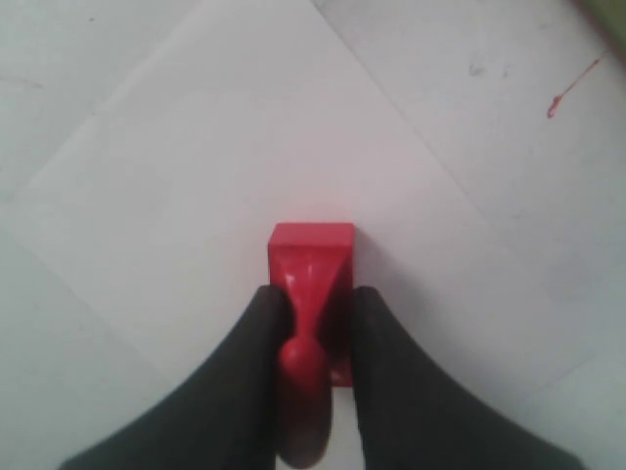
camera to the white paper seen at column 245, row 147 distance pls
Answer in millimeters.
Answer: Estimated at 123 millimeters.
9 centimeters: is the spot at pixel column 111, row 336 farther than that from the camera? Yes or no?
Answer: Yes.
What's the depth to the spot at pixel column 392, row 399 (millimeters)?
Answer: The spot at pixel column 392, row 399 sits about 74 millimeters away.
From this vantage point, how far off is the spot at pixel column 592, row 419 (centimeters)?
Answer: The camera is 13.2 centimeters from the spot at pixel column 592, row 419.
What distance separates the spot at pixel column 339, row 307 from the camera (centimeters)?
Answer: The camera is 10.9 centimeters from the spot at pixel column 339, row 307.
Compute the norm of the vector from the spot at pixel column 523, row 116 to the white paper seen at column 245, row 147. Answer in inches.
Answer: My estimate is 2.6 inches.
